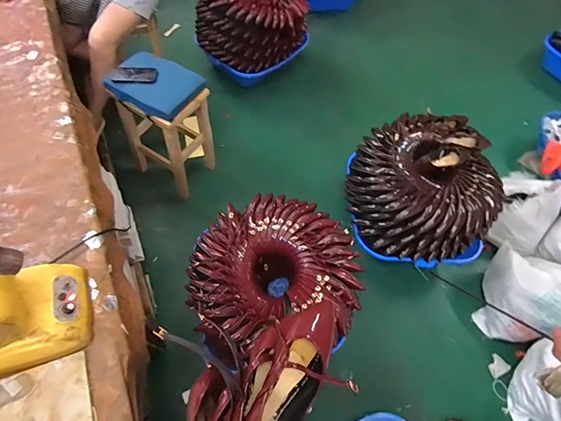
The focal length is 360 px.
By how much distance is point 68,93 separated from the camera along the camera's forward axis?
111.4 centimetres

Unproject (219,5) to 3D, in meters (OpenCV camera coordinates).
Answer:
(-0.309, -1.032, 1.808)

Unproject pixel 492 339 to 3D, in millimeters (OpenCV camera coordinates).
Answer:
(829, 507, 1456)

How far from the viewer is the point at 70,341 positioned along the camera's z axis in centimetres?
68.5

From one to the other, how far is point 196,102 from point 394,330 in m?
1.273

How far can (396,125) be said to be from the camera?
1484 mm

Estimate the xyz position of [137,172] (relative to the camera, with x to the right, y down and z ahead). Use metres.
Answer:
(-0.700, -0.185, 1.738)

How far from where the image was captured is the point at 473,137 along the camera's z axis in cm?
144.6

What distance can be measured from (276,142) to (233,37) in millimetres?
646

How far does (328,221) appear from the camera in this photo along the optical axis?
128.1 centimetres

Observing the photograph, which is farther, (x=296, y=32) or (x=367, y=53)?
(x=367, y=53)

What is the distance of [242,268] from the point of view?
1.236 metres

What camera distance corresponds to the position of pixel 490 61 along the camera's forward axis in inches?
88.93

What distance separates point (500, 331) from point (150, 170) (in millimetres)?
1675

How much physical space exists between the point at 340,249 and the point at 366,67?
142.3cm

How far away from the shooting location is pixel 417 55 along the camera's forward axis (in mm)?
2224

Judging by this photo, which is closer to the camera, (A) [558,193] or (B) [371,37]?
(A) [558,193]

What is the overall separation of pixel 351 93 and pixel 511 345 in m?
1.490

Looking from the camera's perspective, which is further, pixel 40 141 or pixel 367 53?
pixel 367 53

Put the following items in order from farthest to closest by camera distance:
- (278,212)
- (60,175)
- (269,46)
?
(269,46)
(278,212)
(60,175)

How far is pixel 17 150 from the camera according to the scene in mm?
1008

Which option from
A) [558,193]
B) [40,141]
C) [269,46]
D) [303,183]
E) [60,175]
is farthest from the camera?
[303,183]

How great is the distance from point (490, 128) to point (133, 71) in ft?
6.193
